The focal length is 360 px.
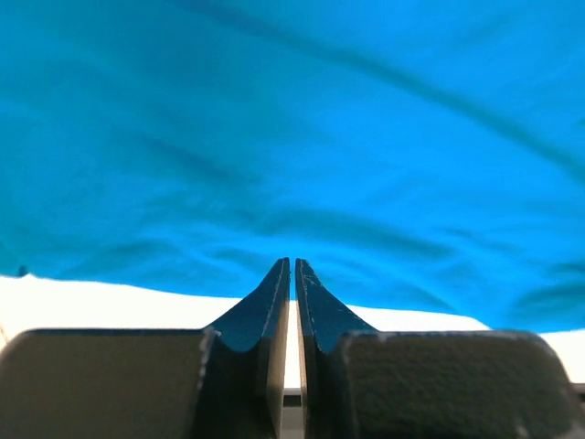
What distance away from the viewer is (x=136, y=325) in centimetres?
23.2

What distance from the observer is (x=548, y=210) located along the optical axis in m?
0.205

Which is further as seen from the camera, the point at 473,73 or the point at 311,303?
the point at 473,73

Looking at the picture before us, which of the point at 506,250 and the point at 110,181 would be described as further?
the point at 506,250

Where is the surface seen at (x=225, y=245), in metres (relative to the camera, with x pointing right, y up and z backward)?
(-0.038, -0.011, -0.198)

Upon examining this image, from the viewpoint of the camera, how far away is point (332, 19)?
5.66 inches

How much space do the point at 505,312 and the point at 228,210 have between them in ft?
0.689

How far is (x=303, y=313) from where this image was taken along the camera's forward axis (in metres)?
0.095

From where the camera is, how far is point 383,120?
0.546ft

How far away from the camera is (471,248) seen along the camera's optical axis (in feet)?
0.710

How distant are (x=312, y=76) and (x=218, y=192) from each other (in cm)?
7.0

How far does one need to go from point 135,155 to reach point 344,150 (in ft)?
0.321

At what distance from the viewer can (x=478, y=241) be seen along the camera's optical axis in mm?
214

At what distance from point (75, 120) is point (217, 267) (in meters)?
0.102

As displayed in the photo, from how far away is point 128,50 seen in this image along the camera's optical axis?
143mm

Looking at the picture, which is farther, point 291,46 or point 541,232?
point 541,232

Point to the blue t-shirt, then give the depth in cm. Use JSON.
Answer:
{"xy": [292, 119], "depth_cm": 16.3}

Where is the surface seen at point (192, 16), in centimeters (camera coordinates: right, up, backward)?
(-4.0, 8.2, -13.9)
